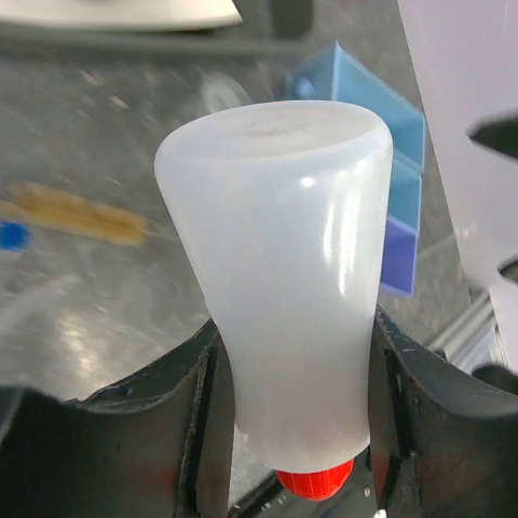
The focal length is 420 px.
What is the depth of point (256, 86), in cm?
43.8
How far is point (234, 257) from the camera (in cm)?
8.7
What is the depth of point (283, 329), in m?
0.10
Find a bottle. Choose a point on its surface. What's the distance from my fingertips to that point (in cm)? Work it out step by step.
Where the fingertips would meet: pixel (304, 313), depth ≈ 14.9 cm
Bottle: pixel (275, 188), depth ≈ 7.8 cm
Forward = object depth − fingertip depth = 7.8 − 14.9 = -7.1 cm
Right of the fingertips ≈ -0.5 cm
Down from the fingertips ≈ -3.2 cm
Straight-line distance = √(forward² + right² + down²) = √((-7.1)² + (-0.5)² + (-3.2)²) = 7.8 cm
